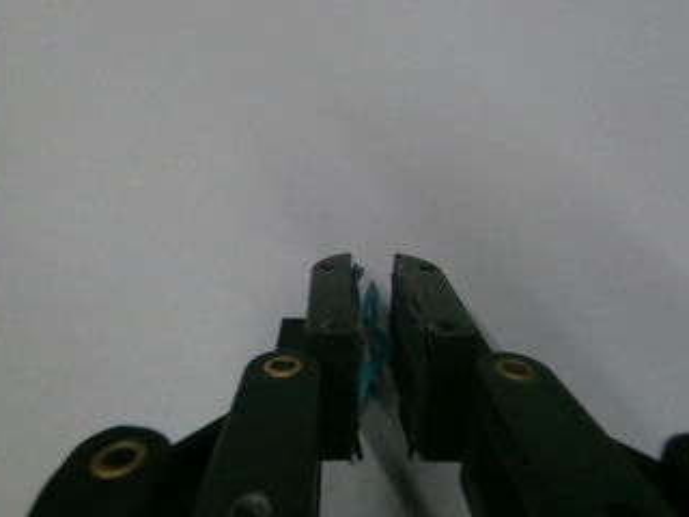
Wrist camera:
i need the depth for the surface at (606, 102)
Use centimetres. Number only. 14.1
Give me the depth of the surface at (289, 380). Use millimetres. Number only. 63
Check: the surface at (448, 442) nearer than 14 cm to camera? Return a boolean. True
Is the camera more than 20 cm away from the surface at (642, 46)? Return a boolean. False
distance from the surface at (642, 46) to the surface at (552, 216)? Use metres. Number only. 0.074
